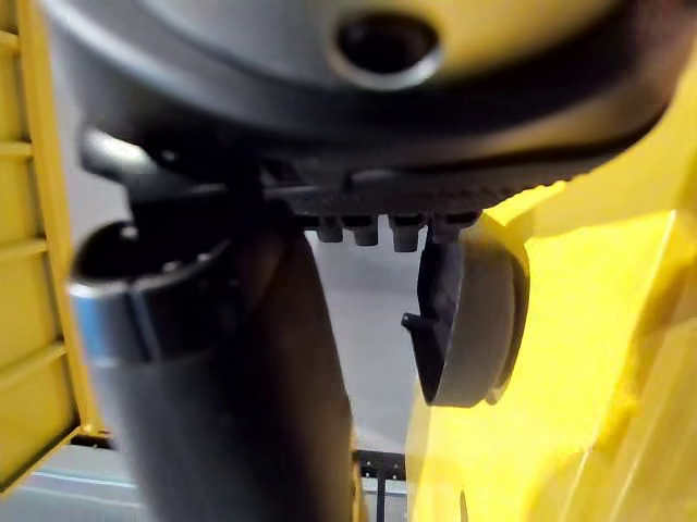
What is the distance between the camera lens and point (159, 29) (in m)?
0.045

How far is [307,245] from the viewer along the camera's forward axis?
71mm

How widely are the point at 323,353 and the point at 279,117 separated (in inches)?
1.78

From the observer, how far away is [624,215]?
0.357ft

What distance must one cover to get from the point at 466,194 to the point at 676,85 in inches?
1.65

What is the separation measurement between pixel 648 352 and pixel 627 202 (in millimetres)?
48

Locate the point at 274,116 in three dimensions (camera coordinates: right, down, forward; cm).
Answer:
(-1.3, -2.3, 5.1)

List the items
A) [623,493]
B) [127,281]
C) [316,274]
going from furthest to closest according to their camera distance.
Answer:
1. [623,493]
2. [316,274]
3. [127,281]

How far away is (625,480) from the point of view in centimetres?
10.4

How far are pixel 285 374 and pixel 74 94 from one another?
6.2 centimetres

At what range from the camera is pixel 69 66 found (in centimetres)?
5.2

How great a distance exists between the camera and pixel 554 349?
5.52 inches

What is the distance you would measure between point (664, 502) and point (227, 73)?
166 mm

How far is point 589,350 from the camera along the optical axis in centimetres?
12.0

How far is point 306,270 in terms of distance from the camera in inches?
2.58

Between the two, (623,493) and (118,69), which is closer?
(118,69)

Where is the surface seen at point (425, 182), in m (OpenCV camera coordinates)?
(0.013, -0.016, 0.064)

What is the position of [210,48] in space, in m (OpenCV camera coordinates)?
(-0.020, -0.030, 0.046)

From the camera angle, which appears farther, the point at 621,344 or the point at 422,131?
the point at 621,344

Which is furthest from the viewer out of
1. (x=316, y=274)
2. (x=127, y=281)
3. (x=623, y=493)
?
(x=623, y=493)

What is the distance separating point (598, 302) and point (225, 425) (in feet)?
0.412

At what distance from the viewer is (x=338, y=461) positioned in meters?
0.072
